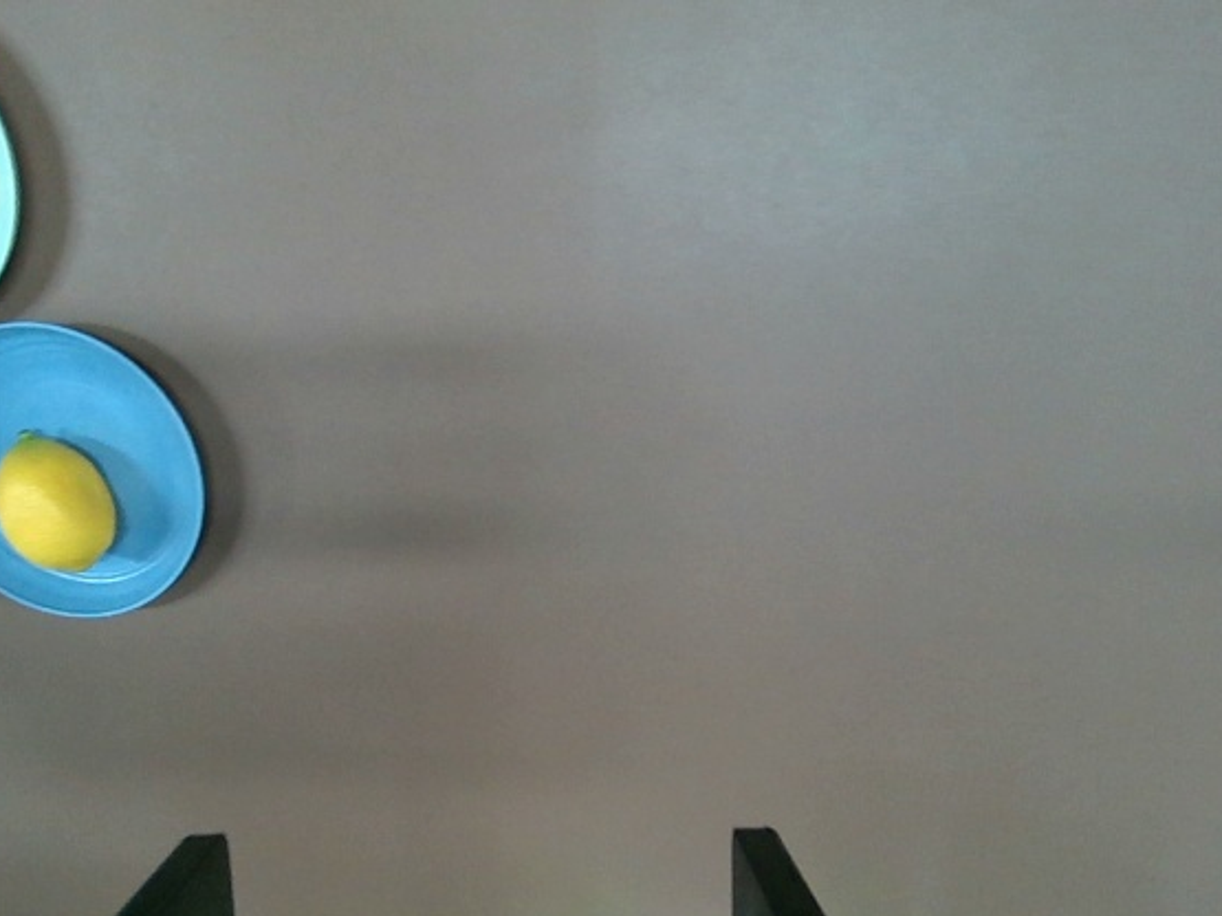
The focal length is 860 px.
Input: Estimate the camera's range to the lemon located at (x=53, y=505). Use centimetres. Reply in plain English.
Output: Measured from the camera, the lemon located at (x=53, y=505) is 51.7 cm away.
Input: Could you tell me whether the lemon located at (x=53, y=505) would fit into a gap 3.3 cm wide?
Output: Nope.
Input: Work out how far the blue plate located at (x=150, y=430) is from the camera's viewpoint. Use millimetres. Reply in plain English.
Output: The camera is separated from the blue plate located at (x=150, y=430) by 543 mm.
